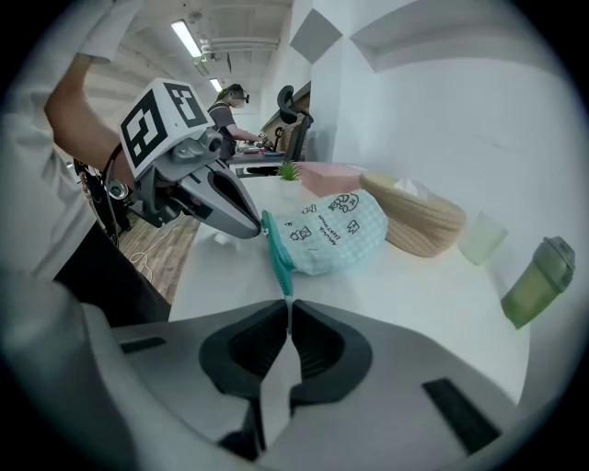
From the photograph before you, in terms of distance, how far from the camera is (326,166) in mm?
435

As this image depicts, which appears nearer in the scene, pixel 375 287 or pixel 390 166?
pixel 375 287

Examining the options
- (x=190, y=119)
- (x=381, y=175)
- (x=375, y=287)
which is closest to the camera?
(x=190, y=119)

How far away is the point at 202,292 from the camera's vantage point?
0.124 m

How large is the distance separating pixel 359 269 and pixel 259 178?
471 millimetres

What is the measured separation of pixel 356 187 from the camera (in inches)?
14.44

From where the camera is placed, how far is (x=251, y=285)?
0.455 feet

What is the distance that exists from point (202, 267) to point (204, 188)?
0.309 ft

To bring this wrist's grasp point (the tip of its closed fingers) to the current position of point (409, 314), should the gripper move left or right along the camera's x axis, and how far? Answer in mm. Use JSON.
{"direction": "right", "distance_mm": 132}

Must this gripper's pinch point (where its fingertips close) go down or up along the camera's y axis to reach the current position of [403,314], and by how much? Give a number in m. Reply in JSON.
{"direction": "down", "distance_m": 0.034}

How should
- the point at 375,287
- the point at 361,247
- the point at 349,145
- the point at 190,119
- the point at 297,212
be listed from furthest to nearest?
1. the point at 349,145
2. the point at 297,212
3. the point at 361,247
4. the point at 375,287
5. the point at 190,119

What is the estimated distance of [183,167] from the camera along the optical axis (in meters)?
0.109

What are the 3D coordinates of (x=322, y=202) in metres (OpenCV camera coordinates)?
(0.047, -0.045, 0.218)

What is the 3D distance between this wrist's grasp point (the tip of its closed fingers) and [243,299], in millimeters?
48

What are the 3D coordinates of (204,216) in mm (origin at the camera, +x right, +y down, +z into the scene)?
(-93, -15, 132)

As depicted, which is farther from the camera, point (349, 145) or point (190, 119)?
point (349, 145)

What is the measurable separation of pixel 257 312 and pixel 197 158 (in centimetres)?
15.8

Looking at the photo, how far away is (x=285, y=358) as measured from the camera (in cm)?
8.6

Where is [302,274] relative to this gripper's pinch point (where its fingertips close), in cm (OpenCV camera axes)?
(1.7, -0.3, 4.8)

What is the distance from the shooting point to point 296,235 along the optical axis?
19.4cm

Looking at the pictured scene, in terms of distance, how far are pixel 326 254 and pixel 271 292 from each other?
7.5 cm

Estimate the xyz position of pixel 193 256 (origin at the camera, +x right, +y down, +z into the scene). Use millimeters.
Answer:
(-135, 34, 163)

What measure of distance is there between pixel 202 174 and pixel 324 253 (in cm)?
16.7

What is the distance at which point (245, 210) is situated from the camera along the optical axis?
6.78 inches

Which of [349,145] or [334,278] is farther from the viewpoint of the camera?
[349,145]

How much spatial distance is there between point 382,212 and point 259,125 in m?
3.792

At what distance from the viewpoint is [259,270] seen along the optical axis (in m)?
0.155
